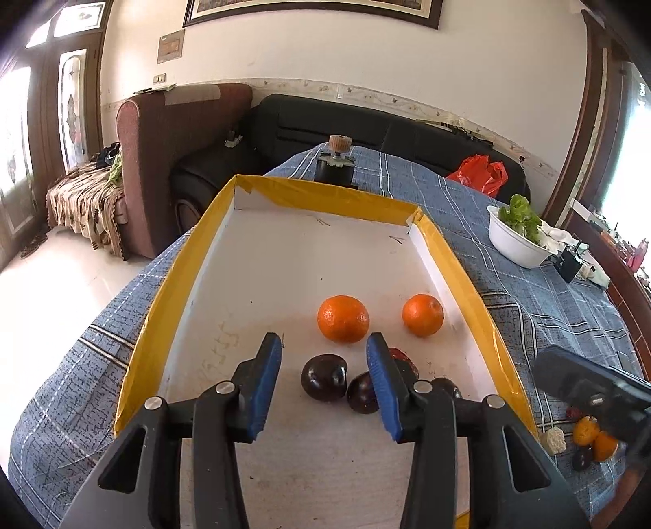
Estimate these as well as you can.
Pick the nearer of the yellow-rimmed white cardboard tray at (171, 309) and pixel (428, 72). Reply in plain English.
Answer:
Of the yellow-rimmed white cardboard tray at (171, 309) and pixel (428, 72), the camera is closer to the yellow-rimmed white cardboard tray at (171, 309).
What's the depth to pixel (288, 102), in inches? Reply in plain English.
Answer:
Pixel (288, 102) is at a depth of 49.9 in.
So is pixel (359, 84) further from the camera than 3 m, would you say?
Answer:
No
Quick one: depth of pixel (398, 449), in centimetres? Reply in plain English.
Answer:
The estimated depth of pixel (398, 449) from the camera is 12.0 cm.
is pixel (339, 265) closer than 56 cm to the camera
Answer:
Yes
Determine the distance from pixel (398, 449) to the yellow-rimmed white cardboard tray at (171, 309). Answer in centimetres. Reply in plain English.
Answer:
Pixel (398, 449) and the yellow-rimmed white cardboard tray at (171, 309) sit about 16.8 cm from each other.
